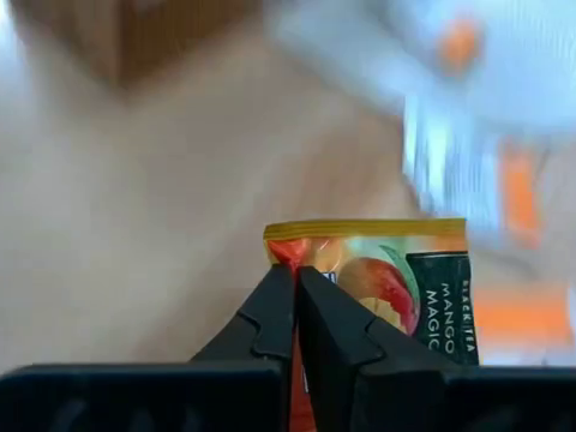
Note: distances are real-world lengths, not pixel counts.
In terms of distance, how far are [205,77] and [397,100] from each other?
0.349 ft

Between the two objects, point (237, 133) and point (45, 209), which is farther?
point (237, 133)

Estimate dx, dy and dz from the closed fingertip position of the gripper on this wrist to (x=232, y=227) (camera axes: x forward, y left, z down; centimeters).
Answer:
(4.5, 2.6, -1.6)

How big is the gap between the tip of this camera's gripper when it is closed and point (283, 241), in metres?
0.015

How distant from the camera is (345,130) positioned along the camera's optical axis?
19.8 cm

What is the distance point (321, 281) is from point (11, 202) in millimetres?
113

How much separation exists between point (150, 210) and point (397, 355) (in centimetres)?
11.2

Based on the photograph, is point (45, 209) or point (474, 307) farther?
point (474, 307)

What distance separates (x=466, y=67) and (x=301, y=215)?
0.167 meters

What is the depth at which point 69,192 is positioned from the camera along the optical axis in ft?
0.455

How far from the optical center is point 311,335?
84 millimetres

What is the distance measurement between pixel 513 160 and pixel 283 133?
139 millimetres

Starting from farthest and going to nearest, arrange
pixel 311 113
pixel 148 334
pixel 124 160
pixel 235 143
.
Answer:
pixel 311 113 → pixel 235 143 → pixel 124 160 → pixel 148 334

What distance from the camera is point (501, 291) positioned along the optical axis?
0.186m

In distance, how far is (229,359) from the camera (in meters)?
0.058

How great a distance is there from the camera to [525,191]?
22.2 centimetres

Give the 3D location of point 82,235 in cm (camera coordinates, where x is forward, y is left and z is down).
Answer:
(13.4, 7.3, 0.7)

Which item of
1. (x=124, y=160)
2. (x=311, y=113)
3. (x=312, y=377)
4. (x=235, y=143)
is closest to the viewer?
(x=312, y=377)

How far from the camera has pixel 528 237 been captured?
208 mm

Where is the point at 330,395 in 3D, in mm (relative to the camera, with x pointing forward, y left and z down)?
(73, -8, 34)

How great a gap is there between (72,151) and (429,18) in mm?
239

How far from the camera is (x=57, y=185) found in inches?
5.45

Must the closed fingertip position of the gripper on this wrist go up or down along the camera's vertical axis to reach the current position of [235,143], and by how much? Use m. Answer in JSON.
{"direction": "up", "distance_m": 0.053}

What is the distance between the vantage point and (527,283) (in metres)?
0.194

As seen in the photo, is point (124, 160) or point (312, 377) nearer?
point (312, 377)

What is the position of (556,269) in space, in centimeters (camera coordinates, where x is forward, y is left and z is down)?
(20.4, -13.6, 2.7)

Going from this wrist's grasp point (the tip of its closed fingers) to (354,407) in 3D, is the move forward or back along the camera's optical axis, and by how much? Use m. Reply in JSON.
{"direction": "back", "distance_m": 0.048}
